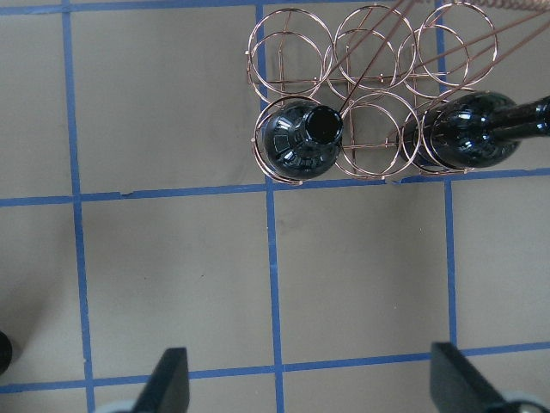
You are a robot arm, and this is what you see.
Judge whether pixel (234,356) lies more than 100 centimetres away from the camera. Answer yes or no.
No.
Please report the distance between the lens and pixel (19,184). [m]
Approx. 0.499 metres.
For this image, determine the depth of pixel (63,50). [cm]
Approx. 49.8 centimetres.
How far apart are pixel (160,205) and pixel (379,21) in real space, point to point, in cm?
Approx. 37.6 centimetres.
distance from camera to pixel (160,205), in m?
Approx. 0.512 metres.
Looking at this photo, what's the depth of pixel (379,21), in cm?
Approx. 52.5 centimetres.
